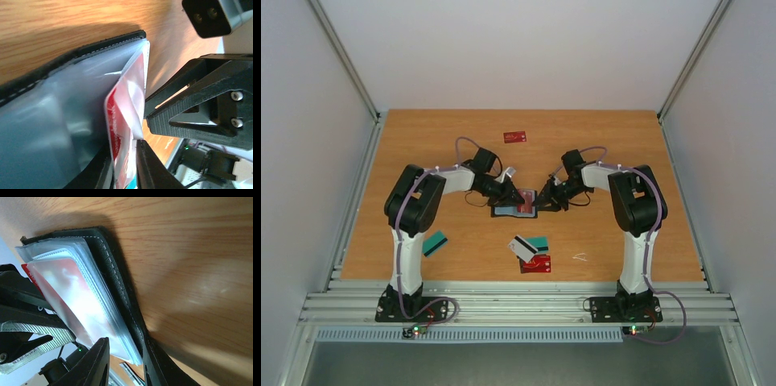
Between the point at (66, 317) and the point at (59, 262), the nearer to the camera turns out to be the point at (59, 262).
From the viewpoint of this photo, the point at (155, 345) is 8.0 cm away.
Checking the red card at pixel (67, 284) against the point at (193, 349), the farther from the camera turns out to be the red card at pixel (67, 284).
From the black cover at pixel (114, 275) to the red card at pixel (67, 284) it is 3.4 cm.
The black cover at pixel (114, 275) is at a depth of 7.1 cm.
The distance from the camera to the point at (71, 380) is 5.2 cm.
The point at (132, 267) lies at roughly 6.5 cm from the camera.
